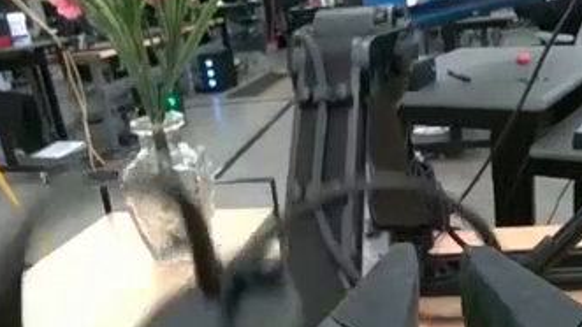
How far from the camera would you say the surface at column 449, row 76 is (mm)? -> 1161 mm
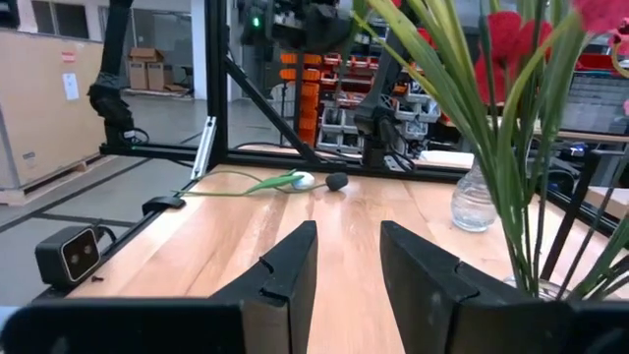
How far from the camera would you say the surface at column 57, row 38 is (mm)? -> 2357 mm
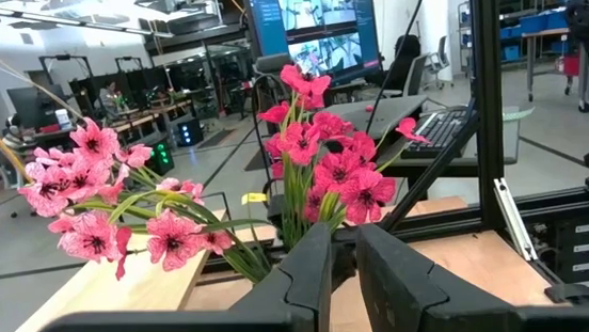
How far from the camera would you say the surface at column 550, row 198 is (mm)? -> 680 mm
